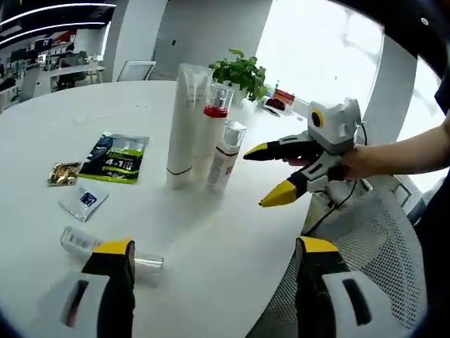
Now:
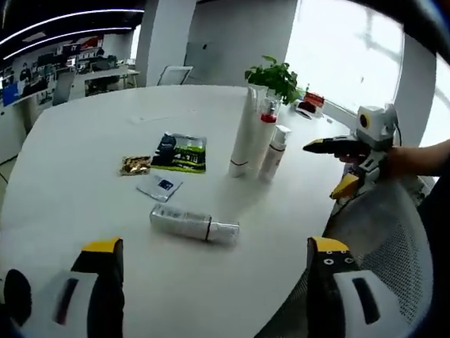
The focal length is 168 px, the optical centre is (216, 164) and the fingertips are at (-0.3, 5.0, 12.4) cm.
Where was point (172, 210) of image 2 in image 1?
[81, 237]
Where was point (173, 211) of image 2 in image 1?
[83, 238]
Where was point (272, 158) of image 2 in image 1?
[220, 164]
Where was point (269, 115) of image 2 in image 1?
[217, 108]
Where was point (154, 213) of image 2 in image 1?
[63, 239]
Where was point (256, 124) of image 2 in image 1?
[197, 120]
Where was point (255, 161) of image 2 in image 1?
[200, 168]
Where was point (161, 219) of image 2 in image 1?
[70, 247]
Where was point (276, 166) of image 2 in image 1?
[226, 175]
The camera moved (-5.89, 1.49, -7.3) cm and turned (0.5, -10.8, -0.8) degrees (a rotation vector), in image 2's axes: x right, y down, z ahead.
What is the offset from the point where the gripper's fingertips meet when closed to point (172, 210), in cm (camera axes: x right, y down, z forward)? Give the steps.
In image 1: (81, 237)
Lens distortion: too large to triangulate
Depth ≈ 22.0 cm
Right of the camera ≈ -6.0 cm
Down from the camera ≈ 6.3 cm
Offset = (right, down, depth) - fingertips = (-6.0, 6.3, 22.0) - (-0.3, 5.0, 12.4) = (-5.7, 1.3, 9.6) cm
Would closing now pinch that exact spot? no
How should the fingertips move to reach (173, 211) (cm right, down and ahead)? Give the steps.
In image 1: (83, 238)
Lens distortion: too large to triangulate
Depth ≈ 22.0 cm
Right of the camera ≈ -5.8 cm
Down from the camera ≈ 6.4 cm
Offset = (right, down, depth) - fingertips = (-5.8, 6.4, 22.0) - (-0.3, 5.0, 12.4) = (-5.5, 1.4, 9.6) cm
Would closing now pinch that exact spot? no
